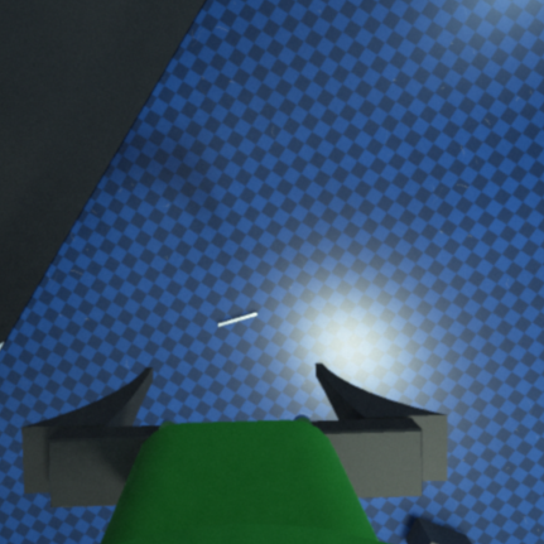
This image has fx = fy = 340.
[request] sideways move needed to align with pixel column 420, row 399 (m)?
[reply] 0.145 meters to the right
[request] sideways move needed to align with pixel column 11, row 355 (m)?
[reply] 0.173 meters to the left
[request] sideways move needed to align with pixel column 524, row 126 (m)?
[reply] 0.210 meters to the right
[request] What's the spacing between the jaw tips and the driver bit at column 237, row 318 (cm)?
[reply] 11.1 centimeters
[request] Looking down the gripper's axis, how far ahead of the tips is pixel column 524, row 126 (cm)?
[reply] 10.0 centimeters
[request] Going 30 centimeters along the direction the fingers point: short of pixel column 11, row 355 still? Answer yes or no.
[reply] No
